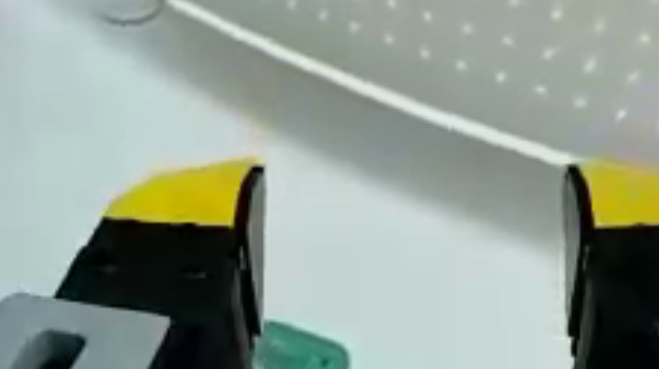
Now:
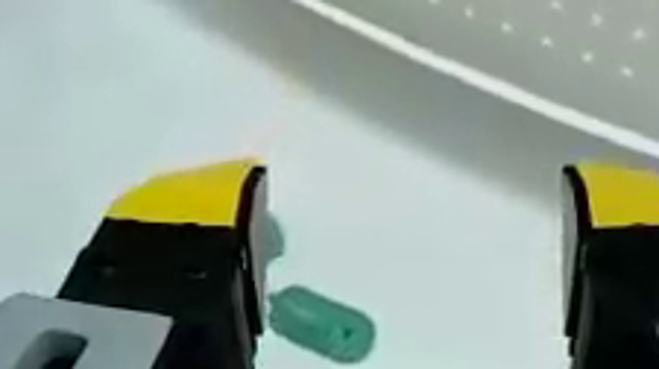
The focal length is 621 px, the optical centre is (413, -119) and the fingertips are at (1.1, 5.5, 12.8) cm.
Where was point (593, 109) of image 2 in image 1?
[547, 140]
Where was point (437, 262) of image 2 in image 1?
[408, 292]
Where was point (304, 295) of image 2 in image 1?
[279, 328]
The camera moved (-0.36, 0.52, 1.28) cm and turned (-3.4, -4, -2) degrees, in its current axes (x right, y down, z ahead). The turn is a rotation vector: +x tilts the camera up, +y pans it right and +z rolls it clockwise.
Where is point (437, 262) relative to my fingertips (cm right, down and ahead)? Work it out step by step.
Same point in image 1: (408, 292)
Lens distortion: too large to triangulate
Depth ≈ 24.5 cm
Right of the camera ≈ 1.1 cm
Down from the camera ≈ 17.4 cm
Offset = (right, down, depth) - fingertips = (1.1, 17.4, 24.5) - (1.1, 5.5, 12.8) = (0.0, 11.9, 11.7) cm
Between the fingers? no
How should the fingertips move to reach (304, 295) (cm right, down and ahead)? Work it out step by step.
Same point in image 1: (279, 328)
Lens distortion: too large to triangulate
Depth ≈ 20.9 cm
Right of the camera ≈ -4.5 cm
Down from the camera ≈ 16.8 cm
Offset = (right, down, depth) - fingertips = (-4.5, 16.8, 20.9) - (1.1, 5.5, 12.8) = (-5.6, 11.3, 8.1) cm
Between the fingers? no
